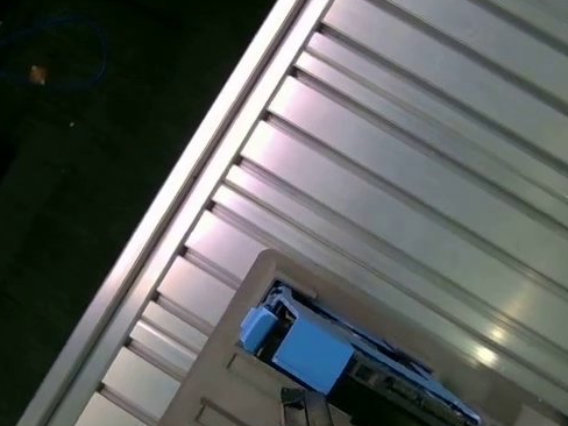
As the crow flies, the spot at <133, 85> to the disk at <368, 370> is one hundred thirteen centimetres.
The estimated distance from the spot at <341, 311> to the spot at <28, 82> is one hundred sixteen centimetres.
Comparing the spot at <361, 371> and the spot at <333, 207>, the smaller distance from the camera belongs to the spot at <361, 371>.
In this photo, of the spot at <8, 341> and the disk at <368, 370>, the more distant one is the spot at <8, 341>.
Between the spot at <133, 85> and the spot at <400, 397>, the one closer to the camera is the spot at <400, 397>.
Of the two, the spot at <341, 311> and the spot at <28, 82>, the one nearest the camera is the spot at <341, 311>.
